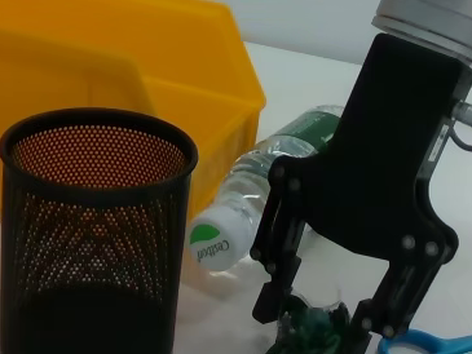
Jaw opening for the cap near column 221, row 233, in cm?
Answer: 4cm
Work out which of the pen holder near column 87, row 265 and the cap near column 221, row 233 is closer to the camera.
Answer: The pen holder
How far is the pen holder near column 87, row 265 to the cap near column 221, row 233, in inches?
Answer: 4in
